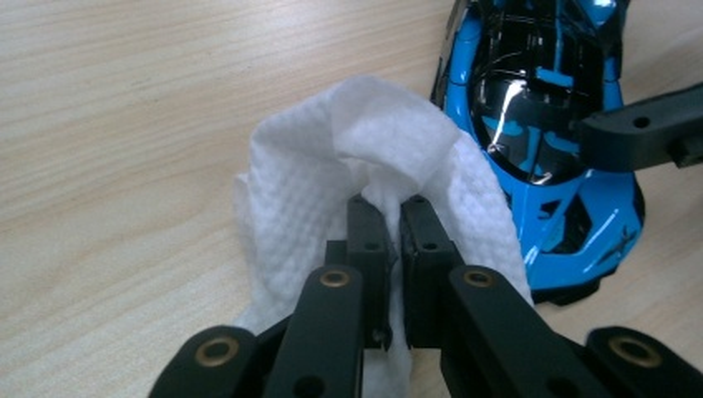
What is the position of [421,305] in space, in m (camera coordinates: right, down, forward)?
(0.014, 0.021, 0.072)

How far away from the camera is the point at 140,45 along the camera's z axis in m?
0.14

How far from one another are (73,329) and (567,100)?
156 mm

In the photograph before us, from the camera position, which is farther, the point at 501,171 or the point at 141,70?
the point at 141,70

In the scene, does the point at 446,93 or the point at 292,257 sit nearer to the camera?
the point at 292,257

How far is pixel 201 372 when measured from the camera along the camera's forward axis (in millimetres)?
48

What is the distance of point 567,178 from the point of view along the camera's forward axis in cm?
10.6

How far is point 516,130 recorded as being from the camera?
0.11 m

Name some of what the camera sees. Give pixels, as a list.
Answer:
- crumpled white wipe [332,156]

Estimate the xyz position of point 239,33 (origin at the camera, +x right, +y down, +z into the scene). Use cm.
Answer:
(-4.7, -6.9, 15.0)

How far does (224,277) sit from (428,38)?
0.13 meters

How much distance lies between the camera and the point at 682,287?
12.2 cm

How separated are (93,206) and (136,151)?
0.02 metres

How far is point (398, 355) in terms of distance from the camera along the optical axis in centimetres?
8.0

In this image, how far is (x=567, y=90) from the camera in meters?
0.11

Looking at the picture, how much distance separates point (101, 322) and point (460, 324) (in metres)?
0.10

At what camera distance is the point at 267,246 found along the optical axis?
8.5 centimetres
